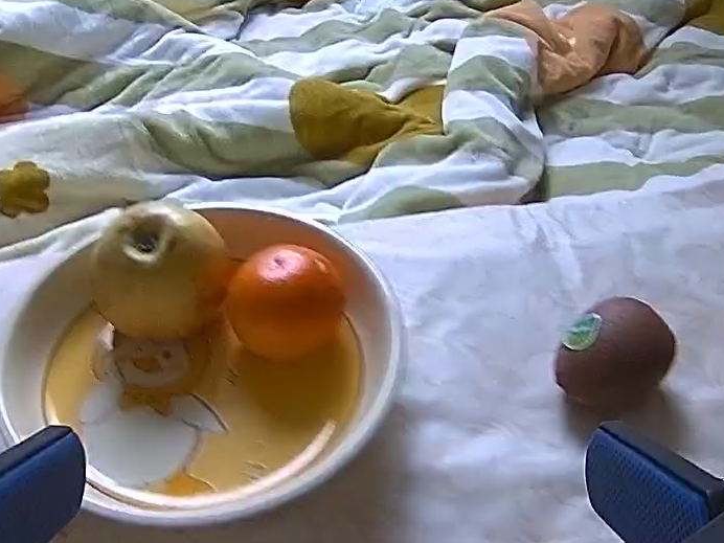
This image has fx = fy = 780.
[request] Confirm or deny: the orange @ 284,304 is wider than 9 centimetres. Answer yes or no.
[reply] no
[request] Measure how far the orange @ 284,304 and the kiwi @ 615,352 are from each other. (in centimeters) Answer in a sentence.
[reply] As the crow flies, the orange @ 284,304 to the kiwi @ 615,352 is 15.5 centimetres.
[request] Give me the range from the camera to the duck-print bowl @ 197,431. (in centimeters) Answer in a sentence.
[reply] The camera's distance to the duck-print bowl @ 197,431 comes out to 35.0 centimetres.
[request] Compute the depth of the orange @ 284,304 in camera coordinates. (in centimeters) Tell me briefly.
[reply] From the lens, the orange @ 284,304 is about 35.7 centimetres away.
